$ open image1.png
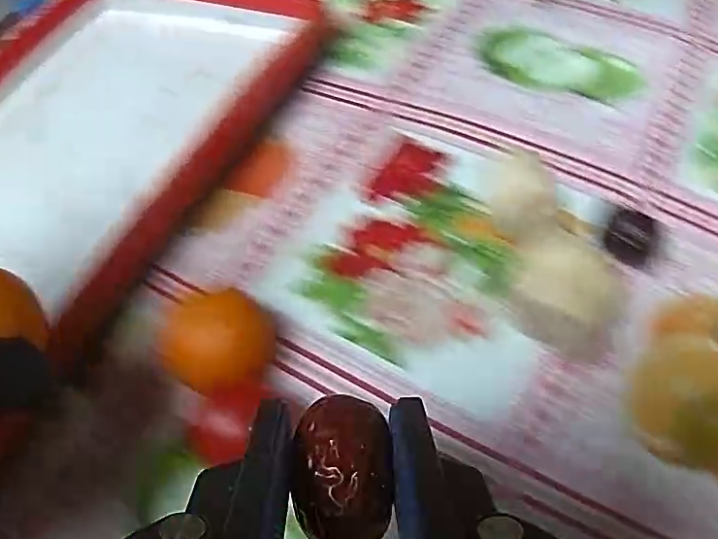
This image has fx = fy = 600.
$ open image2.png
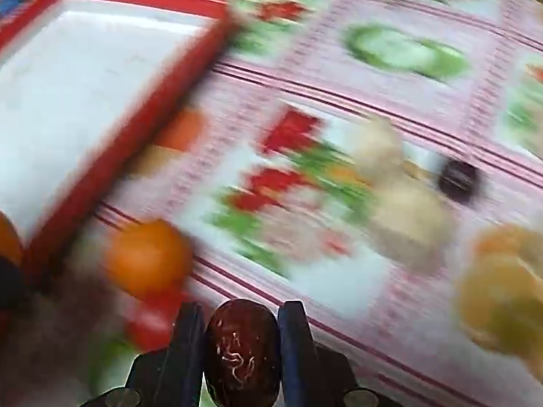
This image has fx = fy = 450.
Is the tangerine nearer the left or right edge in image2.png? left
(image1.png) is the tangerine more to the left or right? left
